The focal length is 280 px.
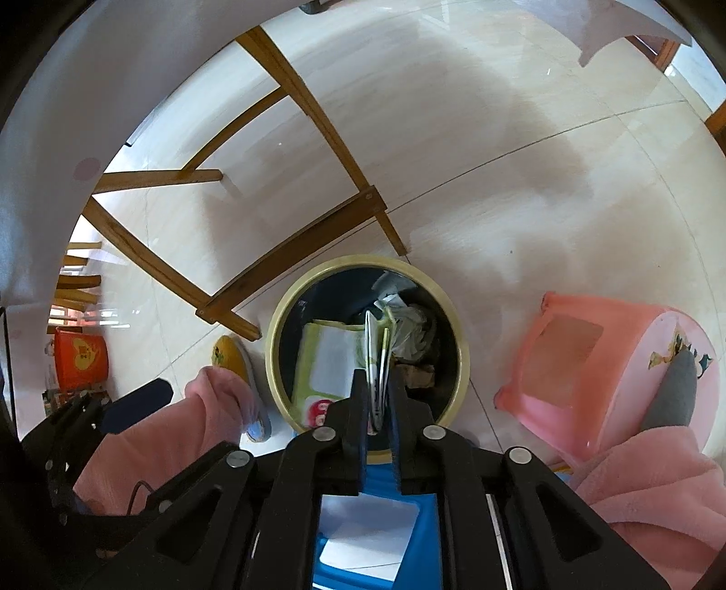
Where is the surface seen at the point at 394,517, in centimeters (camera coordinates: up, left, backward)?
(-60.7, -6.2, -66.1)

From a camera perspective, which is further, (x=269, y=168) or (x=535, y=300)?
(x=269, y=168)

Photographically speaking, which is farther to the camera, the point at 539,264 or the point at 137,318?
the point at 137,318

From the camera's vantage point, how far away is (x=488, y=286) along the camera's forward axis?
66.3 centimetres

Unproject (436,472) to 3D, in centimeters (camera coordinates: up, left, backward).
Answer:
(-4.5, -1.8, -6.8)

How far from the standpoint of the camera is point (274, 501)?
5.1 centimetres

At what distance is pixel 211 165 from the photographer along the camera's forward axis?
867mm

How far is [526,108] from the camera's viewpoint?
2.092 feet

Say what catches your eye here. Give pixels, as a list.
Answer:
- pink stool (604, 363)
- green-and-white wipes packet (327, 363)

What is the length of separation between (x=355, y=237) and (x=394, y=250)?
11.2 cm

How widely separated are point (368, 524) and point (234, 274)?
904 mm

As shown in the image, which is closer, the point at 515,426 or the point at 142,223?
the point at 515,426

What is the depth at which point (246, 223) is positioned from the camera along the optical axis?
2.691ft

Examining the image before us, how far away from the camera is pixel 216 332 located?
2.713 ft

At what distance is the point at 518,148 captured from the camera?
648mm

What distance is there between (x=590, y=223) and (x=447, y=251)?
18.49 inches

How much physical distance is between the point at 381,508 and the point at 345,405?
785mm

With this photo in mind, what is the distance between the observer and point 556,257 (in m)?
0.628
